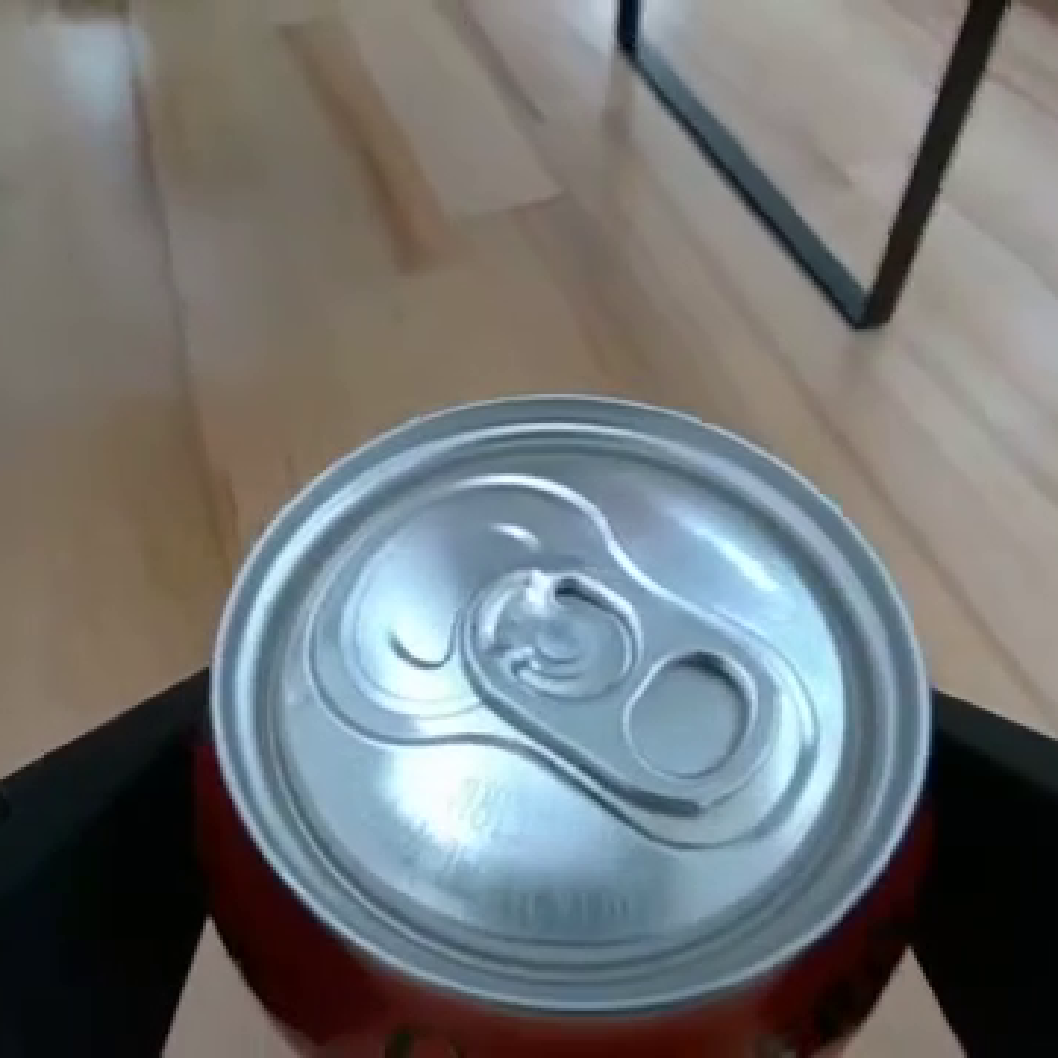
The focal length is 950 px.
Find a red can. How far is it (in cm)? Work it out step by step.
Pixel: (562, 768)
Edges: (213, 727), (927, 727)
Apparent span = 927 - 213 = 714 px
Physical span ≈ 5.7 cm
Depth = focal length * physical span / apparent span = 950 * 5.7 / 714 = 7.6 cm
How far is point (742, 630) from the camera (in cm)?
8.1
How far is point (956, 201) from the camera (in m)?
0.316
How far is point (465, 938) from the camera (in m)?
0.067
